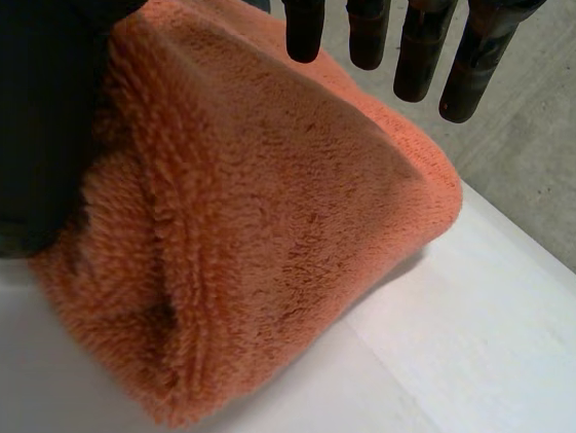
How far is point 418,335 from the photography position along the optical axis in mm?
178

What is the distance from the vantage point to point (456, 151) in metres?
0.642

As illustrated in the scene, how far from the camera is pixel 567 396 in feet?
0.705

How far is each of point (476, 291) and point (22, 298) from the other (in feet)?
0.810

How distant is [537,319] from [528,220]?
1.167ft

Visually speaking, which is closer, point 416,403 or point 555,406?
point 416,403

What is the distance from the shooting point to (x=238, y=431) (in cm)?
10.1

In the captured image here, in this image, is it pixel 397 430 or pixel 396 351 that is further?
pixel 396 351

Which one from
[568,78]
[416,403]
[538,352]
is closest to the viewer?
[416,403]

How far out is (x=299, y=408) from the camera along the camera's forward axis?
113mm

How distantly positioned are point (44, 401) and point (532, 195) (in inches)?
25.47

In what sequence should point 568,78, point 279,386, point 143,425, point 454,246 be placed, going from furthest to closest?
point 568,78 → point 454,246 → point 279,386 → point 143,425

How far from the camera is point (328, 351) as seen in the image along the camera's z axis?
139mm

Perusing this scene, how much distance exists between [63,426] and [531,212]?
645 mm

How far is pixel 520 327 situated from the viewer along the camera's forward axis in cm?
25.4

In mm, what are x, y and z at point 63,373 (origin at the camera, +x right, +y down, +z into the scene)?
(-52, 36, 93)

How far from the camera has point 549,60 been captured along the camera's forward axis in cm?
56.0

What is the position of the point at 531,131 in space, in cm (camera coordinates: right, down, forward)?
(35.2, -12.3, 58.0)

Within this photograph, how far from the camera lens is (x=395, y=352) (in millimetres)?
159

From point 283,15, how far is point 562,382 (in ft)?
2.576

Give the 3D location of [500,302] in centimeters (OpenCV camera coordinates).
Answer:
(14.2, 5.7, 26.9)

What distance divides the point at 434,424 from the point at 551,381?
0.406ft
